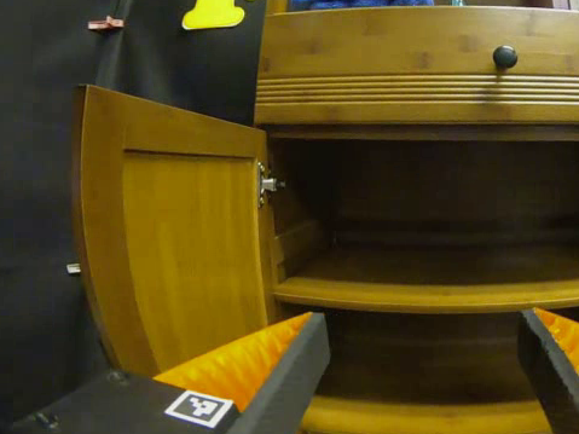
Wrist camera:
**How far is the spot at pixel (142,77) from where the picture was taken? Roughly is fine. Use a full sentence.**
Measured from the camera, the spot at pixel (142,77) is 98 cm away.

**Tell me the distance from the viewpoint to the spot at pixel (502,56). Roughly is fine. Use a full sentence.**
Measured from the camera, the spot at pixel (502,56) is 32 cm away.

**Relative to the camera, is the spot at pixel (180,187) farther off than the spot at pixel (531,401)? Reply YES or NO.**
NO

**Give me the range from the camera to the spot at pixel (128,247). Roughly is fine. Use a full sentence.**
The z-distance from the camera to the spot at pixel (128,247) is 23 cm.

